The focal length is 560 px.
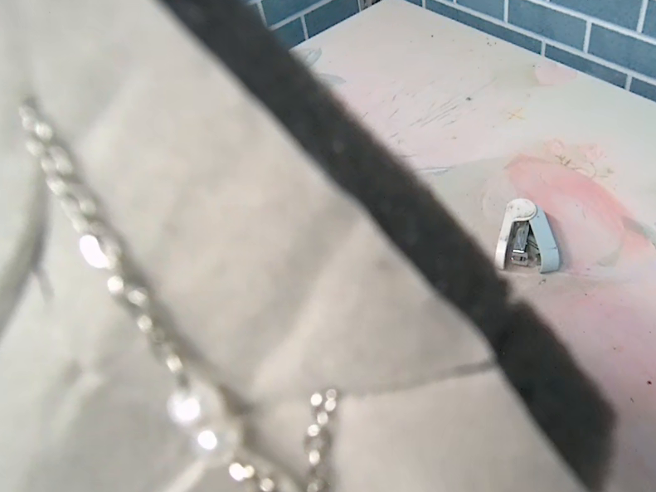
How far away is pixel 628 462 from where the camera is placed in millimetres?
340

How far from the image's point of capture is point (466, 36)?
76.8 centimetres

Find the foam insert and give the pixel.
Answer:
(144, 204)

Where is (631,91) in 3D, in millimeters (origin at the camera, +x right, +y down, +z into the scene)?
(366, -172, 643)

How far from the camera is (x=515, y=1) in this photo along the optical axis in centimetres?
72.2

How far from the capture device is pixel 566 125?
598 mm

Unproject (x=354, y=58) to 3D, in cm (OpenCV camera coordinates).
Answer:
(4.3, -22.8, 77.5)

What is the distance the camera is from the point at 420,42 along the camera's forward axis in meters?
0.776

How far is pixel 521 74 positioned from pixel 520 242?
0.299 meters

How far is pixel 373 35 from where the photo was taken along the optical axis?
0.811 metres

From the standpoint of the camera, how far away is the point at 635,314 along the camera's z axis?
1.373ft

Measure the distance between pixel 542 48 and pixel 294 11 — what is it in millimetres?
362

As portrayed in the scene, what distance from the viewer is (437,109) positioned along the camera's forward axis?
0.663 metres
